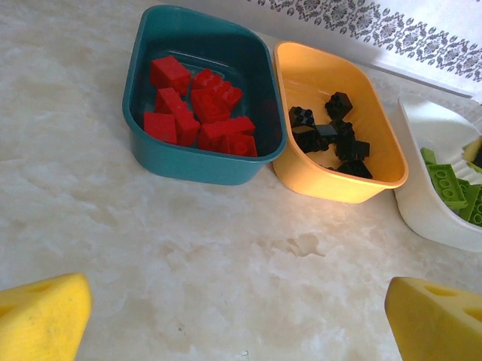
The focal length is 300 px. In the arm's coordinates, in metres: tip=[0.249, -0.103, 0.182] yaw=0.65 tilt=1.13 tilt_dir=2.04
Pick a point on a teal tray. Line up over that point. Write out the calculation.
Teal tray: pixel (201, 40)
Going straight down, the gripper lands at: (157, 355)
Offset right in the picture ~ -0.010 m (measured in the arm's xy plane; from this camera angle, the point appears right of the landing spot)
Offset up in the picture ~ 0.379 m
Picture right, in the arm's axes = (cos(yaw), sin(yaw)) = (cos(0.65), sin(0.65)) = (0.796, 0.605)
Picture up, in the arm's axes = (-sin(yaw), cos(yaw)) = (-0.605, 0.796)
Move = offset right * picture right + offset up * picture up = -0.010 * (0.796, 0.605) + 0.379 * (-0.605, 0.796) = (-0.237, 0.296) m
Goal = tip + move = (0.249, -0.103) + (-0.237, 0.296) = (0.012, 0.193) m
Distance to move = sqrt((-0.237)**2 + 0.296**2) = 0.379 m
Already lined up (within 0.02 m)? 0.379 >= 0.02, so no
